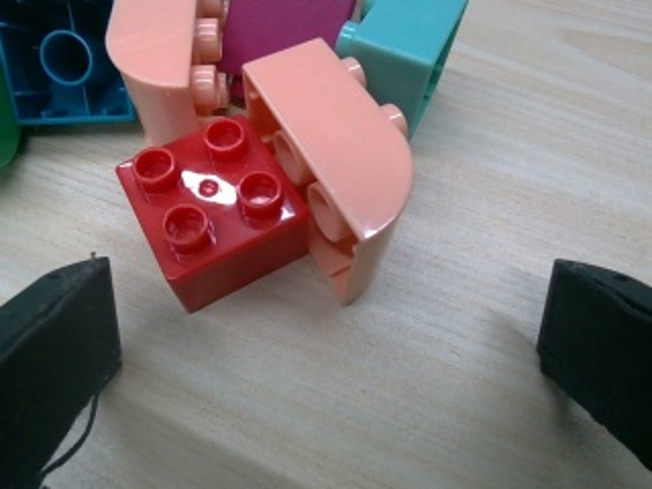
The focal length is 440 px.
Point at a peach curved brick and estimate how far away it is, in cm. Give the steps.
Location: (335, 135)
Endpoints: (295, 184), (405, 134)
Size in the image = √((405 - 295)² + (184 - 134)²) = 121 px
Real size ≈ 2.4 cm
Distance = focal length · real size / size in the image = 440 · 2.4 / 121 = 8.7 cm
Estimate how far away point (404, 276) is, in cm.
10.5
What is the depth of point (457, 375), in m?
0.094
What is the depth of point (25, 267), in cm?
10.6
